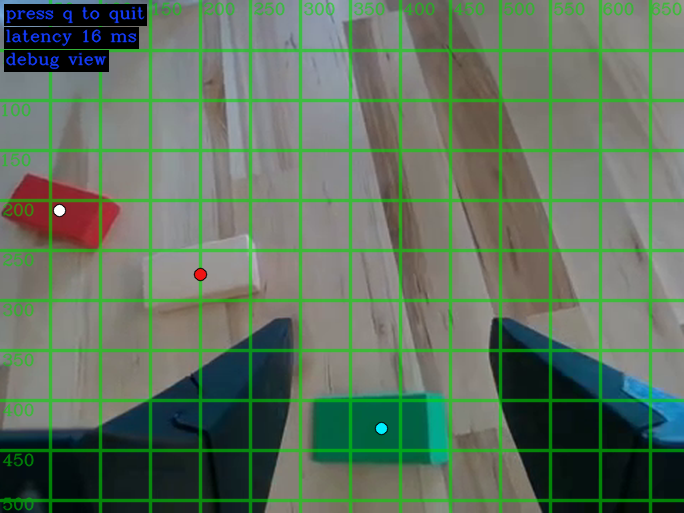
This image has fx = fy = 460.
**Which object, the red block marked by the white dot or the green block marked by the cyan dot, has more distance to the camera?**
The red block

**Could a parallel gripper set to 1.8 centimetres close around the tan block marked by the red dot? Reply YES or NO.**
NO

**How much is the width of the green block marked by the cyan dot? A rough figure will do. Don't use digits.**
Three centimetres

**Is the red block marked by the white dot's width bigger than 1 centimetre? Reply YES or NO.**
YES

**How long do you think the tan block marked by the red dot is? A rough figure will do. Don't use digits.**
Six centimetres

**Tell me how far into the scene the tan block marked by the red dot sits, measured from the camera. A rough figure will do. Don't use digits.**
Twenty-five centimetres

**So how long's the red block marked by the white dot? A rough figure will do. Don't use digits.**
Seven centimetres

